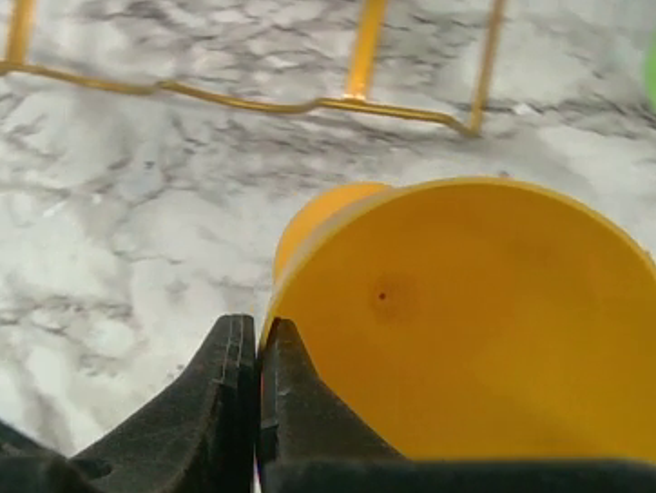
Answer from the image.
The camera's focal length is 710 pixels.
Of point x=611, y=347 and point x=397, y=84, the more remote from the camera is point x=397, y=84.
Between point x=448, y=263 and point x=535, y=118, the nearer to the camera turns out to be point x=448, y=263.
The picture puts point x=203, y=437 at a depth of 0.083 meters.
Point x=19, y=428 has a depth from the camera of 0.494 meters.
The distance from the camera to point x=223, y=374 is 0.106 meters.
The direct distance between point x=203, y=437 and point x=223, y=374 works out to 0.023 meters.
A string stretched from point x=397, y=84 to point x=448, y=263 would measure 0.250 meters.
